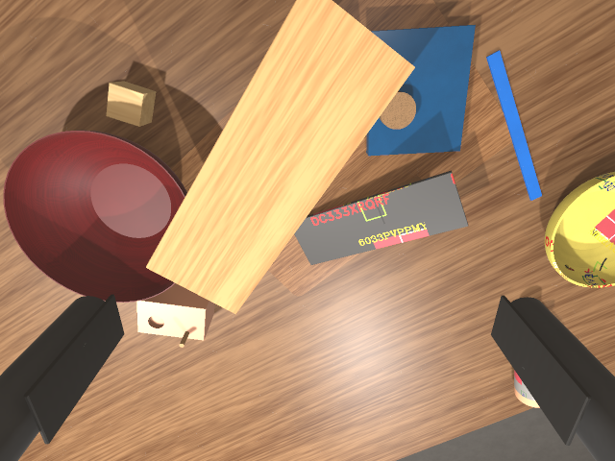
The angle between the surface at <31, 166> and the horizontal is 66°.
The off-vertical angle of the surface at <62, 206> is 43°.
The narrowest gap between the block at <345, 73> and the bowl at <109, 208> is 0.8 cm.
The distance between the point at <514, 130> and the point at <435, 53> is 14.1 cm.
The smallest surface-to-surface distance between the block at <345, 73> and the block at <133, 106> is 9.8 cm.
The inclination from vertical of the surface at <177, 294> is 0°.
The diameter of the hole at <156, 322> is 2.2 cm.
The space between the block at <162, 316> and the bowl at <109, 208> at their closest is 1.3 cm.
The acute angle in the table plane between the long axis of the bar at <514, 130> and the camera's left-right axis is 61°.
